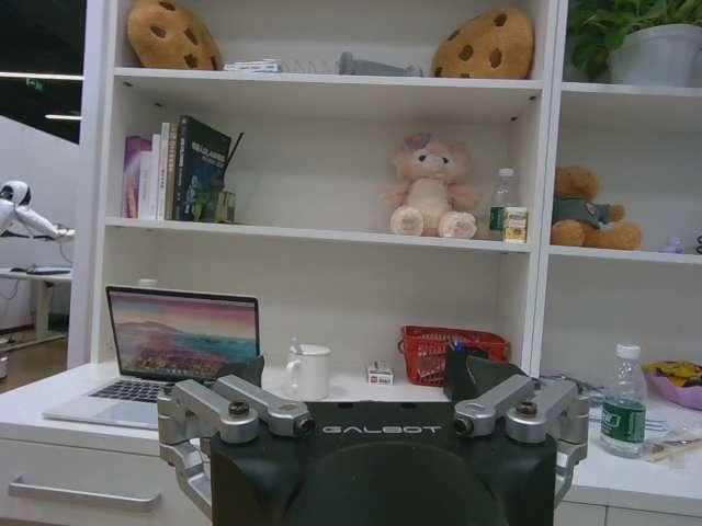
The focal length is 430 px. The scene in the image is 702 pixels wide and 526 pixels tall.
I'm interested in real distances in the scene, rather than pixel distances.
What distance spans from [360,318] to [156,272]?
0.599 metres

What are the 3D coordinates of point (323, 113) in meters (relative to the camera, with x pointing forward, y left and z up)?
(1.145, 0.061, 0.410)

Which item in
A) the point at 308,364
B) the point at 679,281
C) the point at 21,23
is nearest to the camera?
the point at 308,364

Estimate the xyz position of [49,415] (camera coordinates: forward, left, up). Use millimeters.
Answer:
(681, 472, -239)

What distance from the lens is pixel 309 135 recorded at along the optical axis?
1186 millimetres

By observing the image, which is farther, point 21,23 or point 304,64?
point 21,23

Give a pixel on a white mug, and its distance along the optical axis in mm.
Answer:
[310, 370], 855 mm

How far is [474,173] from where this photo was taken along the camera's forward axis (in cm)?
115.0

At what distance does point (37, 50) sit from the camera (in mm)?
6345

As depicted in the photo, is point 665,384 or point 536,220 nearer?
point 536,220

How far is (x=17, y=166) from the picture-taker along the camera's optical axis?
4339mm

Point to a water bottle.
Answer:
[623, 399]

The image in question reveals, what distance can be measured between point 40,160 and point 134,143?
460.5cm

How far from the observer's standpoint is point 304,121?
3.893 feet

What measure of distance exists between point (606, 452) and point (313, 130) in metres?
0.983

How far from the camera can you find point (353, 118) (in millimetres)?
1169

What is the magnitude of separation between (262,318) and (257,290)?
0.258 ft

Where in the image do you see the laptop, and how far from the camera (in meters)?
(174,346), 0.847 meters

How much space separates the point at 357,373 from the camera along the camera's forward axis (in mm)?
1090

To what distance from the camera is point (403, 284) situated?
117.3 centimetres
